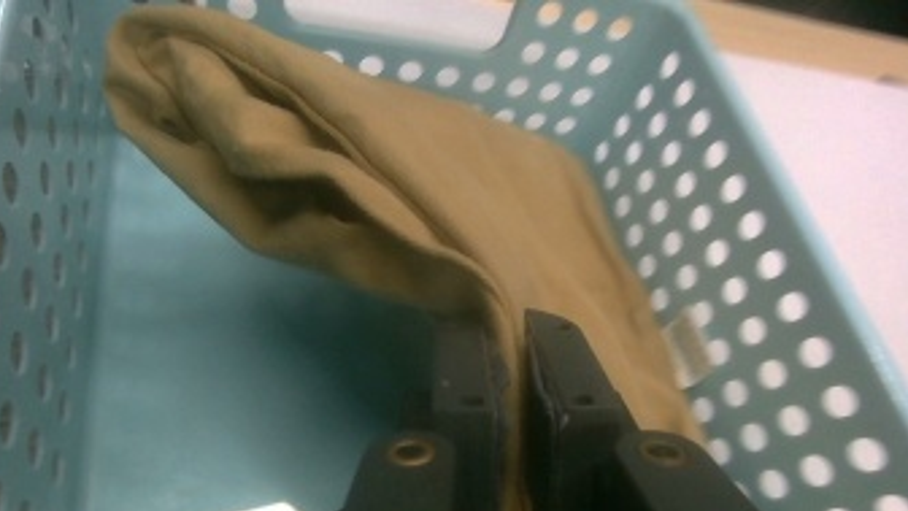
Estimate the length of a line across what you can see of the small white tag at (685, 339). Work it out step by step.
Physical size ≈ 2.5 cm
Endpoints: (679, 316), (698, 383)
Size in pixels = √((698 - 679)² + (383 - 316)²) = 70 px
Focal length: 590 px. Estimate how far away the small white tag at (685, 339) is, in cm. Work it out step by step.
Distance = focal length × physical size / size in pixels = 590 × 2.5 / 70 = 21.1 cm
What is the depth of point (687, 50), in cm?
21.2
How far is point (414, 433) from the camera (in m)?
0.074
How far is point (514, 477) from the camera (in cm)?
8.9
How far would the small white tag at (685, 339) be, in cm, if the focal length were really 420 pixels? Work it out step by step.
Distance = focal length × physical size / size in pixels = 420 × 2.5 / 70 = 15.0 cm
